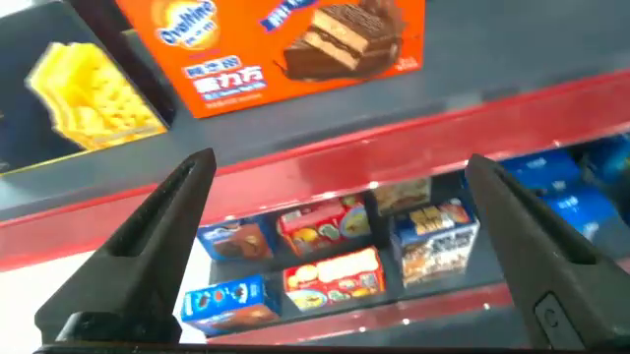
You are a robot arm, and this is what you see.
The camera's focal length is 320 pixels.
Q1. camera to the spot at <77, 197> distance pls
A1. 224 mm

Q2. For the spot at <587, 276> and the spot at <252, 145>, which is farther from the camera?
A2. the spot at <252, 145>

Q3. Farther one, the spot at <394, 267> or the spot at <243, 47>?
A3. the spot at <394, 267>

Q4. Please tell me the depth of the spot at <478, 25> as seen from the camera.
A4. 230 mm

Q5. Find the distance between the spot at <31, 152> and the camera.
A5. 243 mm

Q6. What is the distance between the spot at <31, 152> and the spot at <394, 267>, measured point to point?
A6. 459 mm

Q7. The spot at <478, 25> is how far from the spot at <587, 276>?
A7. 214 mm

